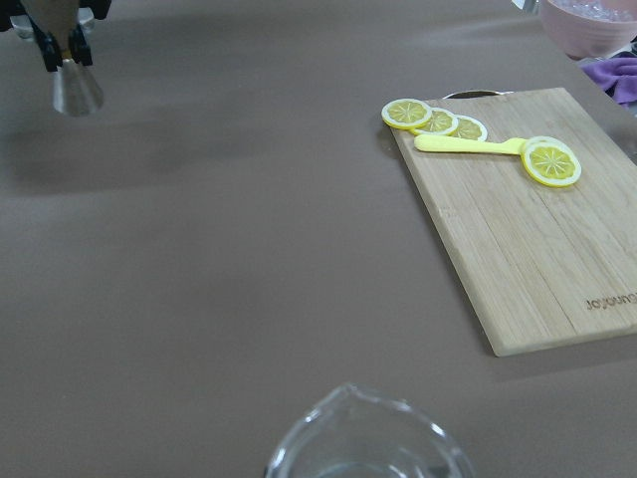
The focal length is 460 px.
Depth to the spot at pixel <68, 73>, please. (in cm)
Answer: 34.4 cm
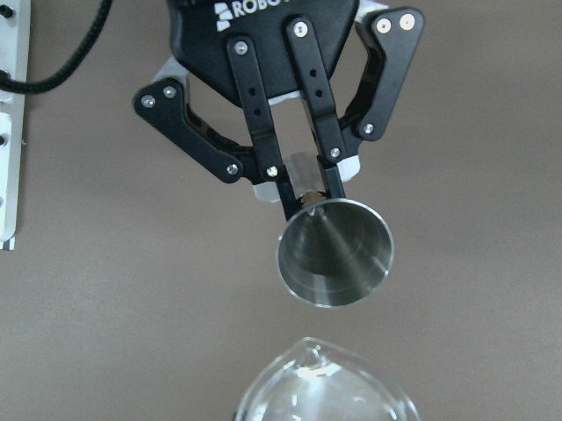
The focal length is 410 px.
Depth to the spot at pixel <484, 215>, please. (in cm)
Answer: 34.6 cm
